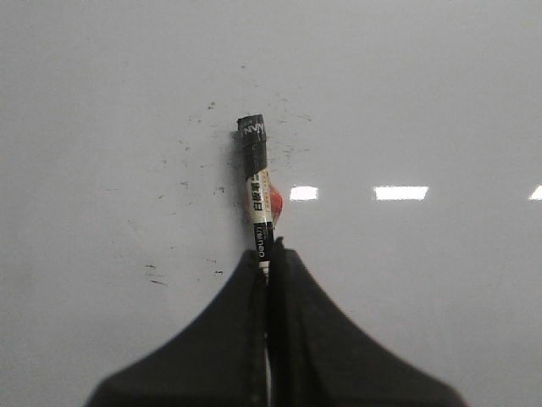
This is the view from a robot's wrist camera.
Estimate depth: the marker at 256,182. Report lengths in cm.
Approx. 25.6 cm
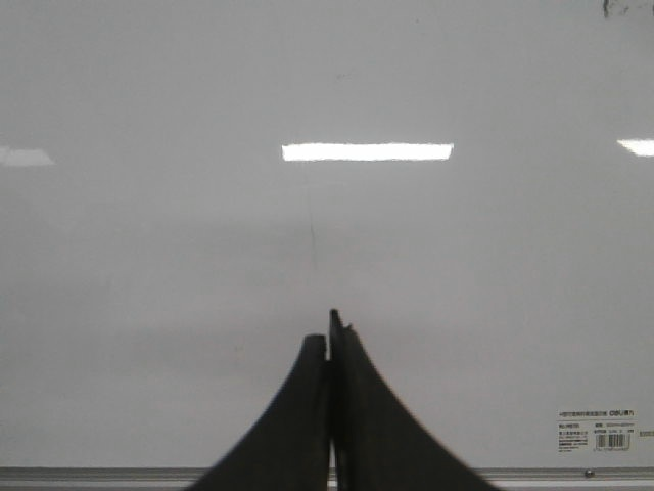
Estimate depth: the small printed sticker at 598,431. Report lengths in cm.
Approx. 33.4 cm
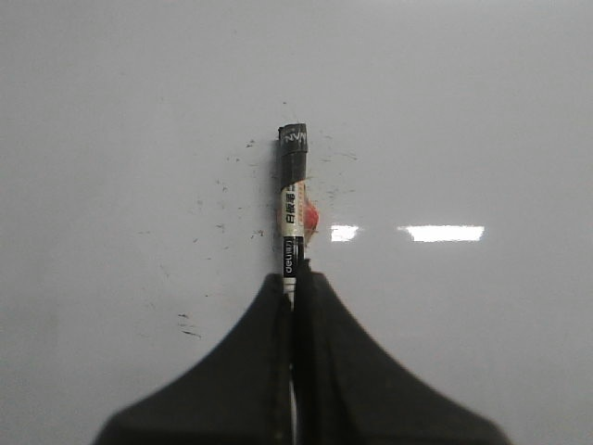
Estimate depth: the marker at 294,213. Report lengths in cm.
Approx. 23.5 cm
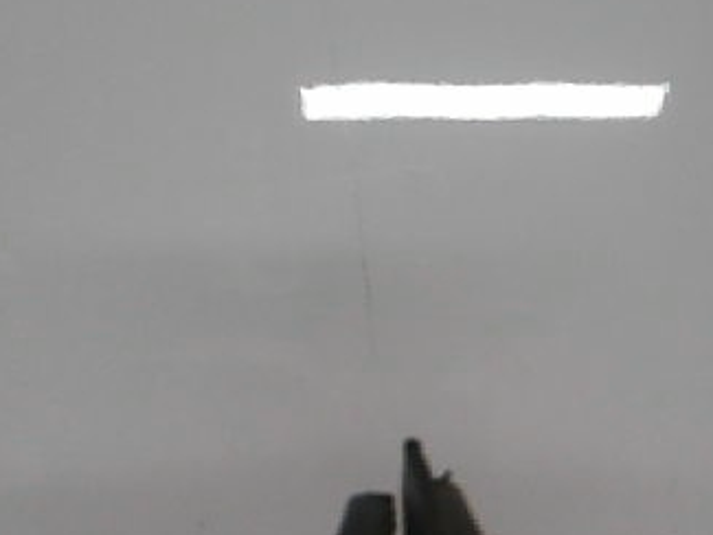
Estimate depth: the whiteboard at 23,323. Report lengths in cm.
Approx. 32.5 cm
